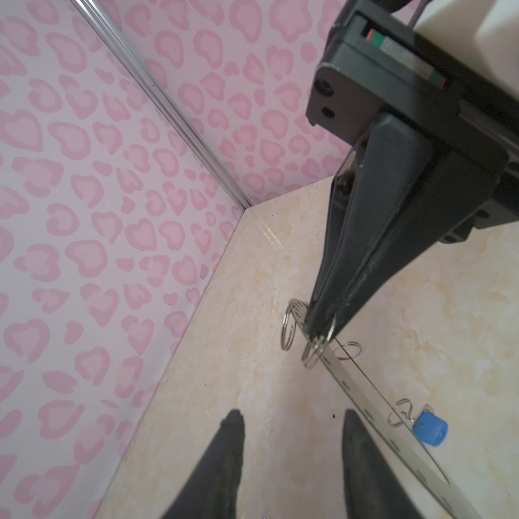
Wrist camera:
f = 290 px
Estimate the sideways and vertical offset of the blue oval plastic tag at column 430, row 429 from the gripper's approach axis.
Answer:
It's 0.142 metres to the right and 0.181 metres down.
